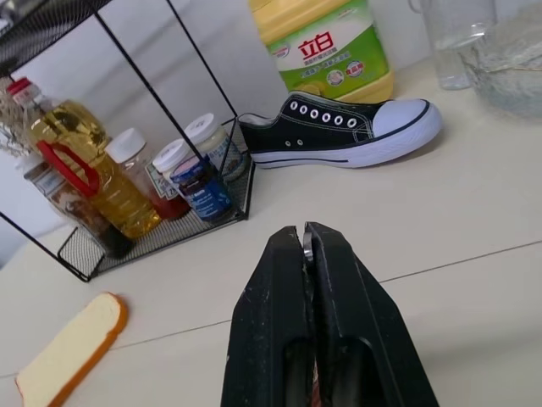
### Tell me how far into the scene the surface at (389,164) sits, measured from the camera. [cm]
37.7cm

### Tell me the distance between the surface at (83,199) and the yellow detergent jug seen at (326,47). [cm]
39.9cm

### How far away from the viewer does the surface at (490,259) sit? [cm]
24.0cm

